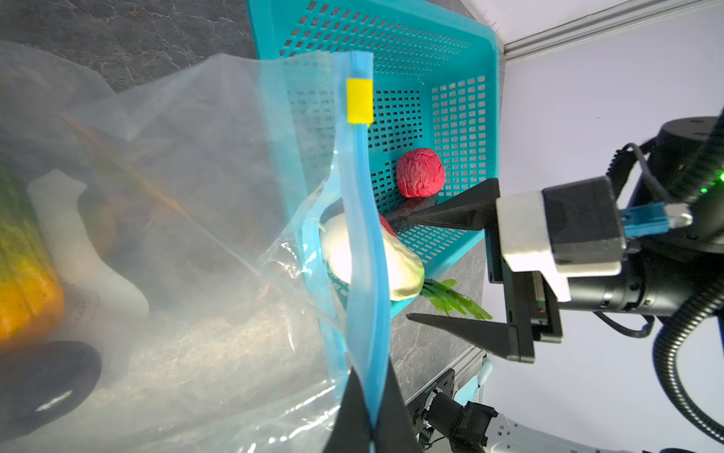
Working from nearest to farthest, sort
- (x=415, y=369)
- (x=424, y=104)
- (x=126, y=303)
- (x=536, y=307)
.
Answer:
(x=536, y=307)
(x=126, y=303)
(x=424, y=104)
(x=415, y=369)

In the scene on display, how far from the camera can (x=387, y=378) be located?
0.253 feet

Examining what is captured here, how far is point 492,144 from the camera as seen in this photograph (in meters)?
0.386

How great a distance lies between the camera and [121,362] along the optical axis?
19.4 centimetres

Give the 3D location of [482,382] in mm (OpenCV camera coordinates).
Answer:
(317, 411, 699)

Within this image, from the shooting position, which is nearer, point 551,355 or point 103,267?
point 103,267

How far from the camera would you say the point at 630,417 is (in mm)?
562

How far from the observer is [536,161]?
0.653 m

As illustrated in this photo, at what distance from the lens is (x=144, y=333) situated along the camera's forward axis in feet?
0.660

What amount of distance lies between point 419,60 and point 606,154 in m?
0.519

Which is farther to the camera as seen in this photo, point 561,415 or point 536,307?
point 561,415

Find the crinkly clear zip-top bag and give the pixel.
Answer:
[196,235]

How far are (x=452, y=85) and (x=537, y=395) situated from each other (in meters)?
0.765

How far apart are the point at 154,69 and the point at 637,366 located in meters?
0.914

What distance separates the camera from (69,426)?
0.586 ft

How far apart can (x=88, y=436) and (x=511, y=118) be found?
874mm

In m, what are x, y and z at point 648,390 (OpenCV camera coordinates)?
(0.598, 0.333, 0.538)

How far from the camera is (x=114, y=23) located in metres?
0.173
